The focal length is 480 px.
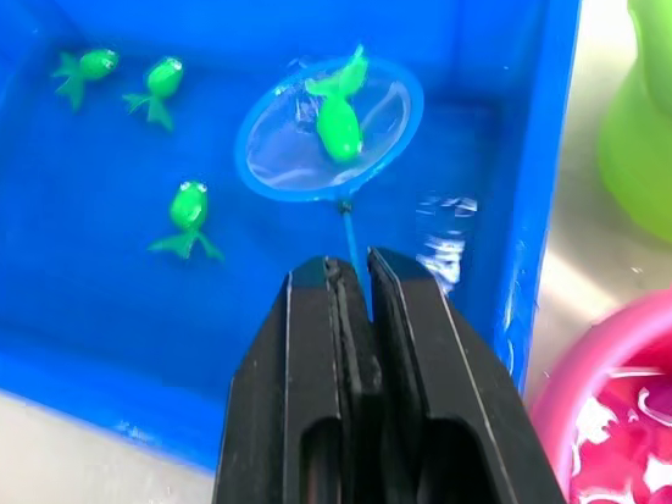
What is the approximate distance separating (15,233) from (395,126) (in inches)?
8.04

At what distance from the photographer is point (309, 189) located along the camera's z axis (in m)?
0.178

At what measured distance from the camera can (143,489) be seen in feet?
0.659

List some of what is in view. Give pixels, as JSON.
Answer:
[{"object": "pink bucket", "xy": [631, 361]}, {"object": "net", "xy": [282, 159]}]

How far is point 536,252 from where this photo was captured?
0.134 meters

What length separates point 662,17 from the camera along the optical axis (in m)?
0.143

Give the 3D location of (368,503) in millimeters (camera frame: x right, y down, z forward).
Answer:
(4, 33, 64)

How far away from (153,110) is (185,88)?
21 mm

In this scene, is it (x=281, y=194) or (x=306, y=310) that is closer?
(x=306, y=310)

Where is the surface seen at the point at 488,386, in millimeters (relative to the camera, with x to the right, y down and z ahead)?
(19, 17, 60)

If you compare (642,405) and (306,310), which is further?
(642,405)

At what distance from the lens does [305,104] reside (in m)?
0.193

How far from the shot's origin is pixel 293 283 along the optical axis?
2.98 inches

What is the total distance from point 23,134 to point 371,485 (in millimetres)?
290

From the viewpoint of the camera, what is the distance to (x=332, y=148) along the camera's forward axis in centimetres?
18.2

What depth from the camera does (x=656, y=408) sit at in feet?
0.566
